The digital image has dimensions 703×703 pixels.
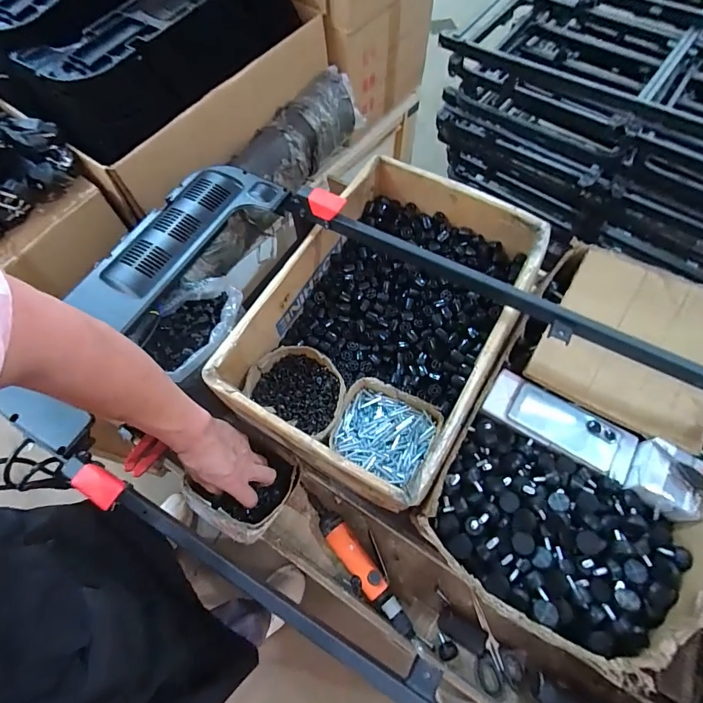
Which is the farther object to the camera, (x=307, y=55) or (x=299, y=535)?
(x=307, y=55)

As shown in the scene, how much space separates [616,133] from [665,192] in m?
0.196

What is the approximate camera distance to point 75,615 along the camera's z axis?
36.1 centimetres

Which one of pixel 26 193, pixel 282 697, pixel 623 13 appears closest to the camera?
pixel 26 193

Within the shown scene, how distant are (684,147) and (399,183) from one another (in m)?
0.742

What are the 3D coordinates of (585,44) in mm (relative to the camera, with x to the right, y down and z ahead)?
(807, -1057, 1370)

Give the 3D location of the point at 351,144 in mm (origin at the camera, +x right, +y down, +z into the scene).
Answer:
(1, -529, 1016)

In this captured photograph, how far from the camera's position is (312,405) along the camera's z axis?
0.657 metres

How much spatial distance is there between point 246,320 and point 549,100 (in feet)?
3.263

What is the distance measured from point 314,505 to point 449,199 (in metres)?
0.593

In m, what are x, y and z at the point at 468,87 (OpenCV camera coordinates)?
(0.333, -0.754, 1.134)

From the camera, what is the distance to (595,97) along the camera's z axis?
995 millimetres

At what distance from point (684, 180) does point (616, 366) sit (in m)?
0.692

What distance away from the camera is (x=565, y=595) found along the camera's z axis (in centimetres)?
50.1

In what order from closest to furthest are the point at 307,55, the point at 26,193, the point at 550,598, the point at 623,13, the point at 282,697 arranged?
1. the point at 550,598
2. the point at 26,193
3. the point at 307,55
4. the point at 282,697
5. the point at 623,13

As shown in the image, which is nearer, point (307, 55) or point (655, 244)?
point (307, 55)

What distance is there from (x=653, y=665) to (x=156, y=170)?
1022mm

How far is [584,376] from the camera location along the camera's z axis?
62.0 cm

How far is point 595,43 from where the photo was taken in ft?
4.526

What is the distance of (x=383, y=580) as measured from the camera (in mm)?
604

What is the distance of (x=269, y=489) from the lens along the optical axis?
64.2 centimetres

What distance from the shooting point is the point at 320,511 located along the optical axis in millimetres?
660

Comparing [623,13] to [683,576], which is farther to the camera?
[623,13]
